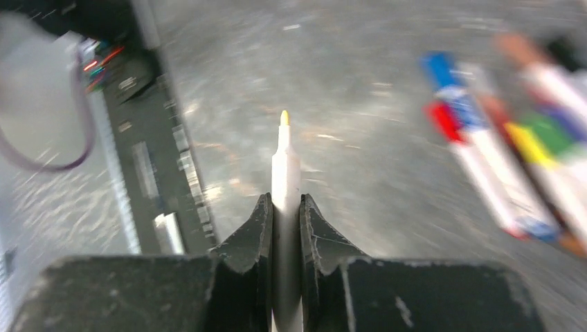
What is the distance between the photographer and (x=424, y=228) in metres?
0.230

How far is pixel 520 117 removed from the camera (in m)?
0.204

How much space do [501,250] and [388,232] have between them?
0.077 metres

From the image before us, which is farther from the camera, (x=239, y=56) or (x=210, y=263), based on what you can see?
(x=239, y=56)

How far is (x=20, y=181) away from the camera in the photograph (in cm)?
49.7

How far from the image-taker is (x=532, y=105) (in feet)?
0.662

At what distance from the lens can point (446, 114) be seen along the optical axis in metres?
0.216

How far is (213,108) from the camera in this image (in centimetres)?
32.3

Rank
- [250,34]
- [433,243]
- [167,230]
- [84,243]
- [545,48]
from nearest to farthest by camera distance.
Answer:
[545,48]
[433,243]
[250,34]
[167,230]
[84,243]

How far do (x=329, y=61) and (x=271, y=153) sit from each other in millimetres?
100

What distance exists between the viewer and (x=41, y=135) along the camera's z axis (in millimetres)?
472

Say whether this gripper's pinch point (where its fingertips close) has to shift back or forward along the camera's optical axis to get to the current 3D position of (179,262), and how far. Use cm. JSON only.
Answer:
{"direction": "back", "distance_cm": 11.5}

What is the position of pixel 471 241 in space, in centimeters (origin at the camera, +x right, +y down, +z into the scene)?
(13.1, 5.4, 21.6)

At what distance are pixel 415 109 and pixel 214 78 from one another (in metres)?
0.207

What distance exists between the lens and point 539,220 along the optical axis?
0.196 meters

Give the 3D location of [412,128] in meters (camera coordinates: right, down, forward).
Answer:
(0.095, -0.031, 0.235)

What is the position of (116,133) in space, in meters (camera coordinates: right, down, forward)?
(-0.229, -0.043, 0.388)

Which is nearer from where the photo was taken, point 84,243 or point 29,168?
point 84,243

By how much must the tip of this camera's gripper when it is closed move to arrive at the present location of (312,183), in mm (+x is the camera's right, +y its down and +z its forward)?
(20, -2, 121)

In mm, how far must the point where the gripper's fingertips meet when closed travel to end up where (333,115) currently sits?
135

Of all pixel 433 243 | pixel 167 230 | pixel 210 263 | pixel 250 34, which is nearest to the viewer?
pixel 210 263

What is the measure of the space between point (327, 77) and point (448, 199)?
0.465 ft

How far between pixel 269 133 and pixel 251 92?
0.048 metres

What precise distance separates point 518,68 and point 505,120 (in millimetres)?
37

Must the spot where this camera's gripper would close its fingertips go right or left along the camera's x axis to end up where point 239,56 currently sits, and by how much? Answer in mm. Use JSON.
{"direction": "left", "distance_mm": 52}

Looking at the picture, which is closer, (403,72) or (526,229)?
(526,229)

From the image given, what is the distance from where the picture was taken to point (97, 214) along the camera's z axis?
40.2 cm
